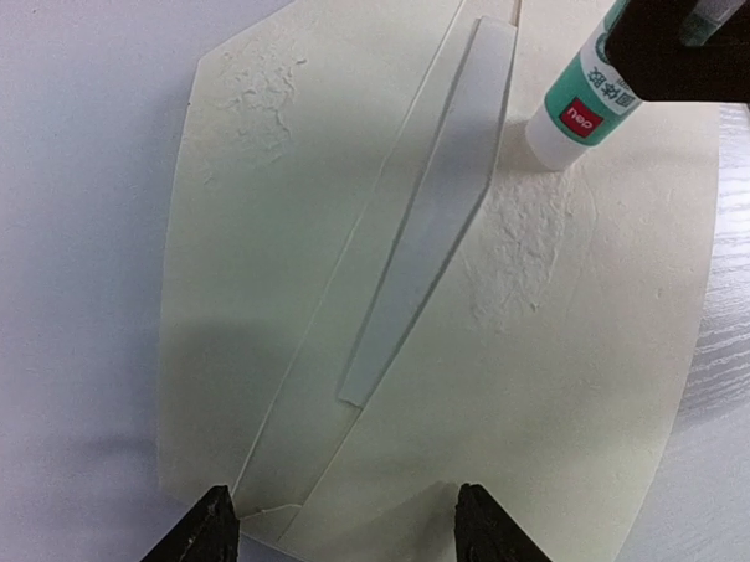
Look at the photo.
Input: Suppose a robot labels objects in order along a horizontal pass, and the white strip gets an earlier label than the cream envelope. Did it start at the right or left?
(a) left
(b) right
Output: a
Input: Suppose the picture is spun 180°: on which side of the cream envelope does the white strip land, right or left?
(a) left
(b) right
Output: b
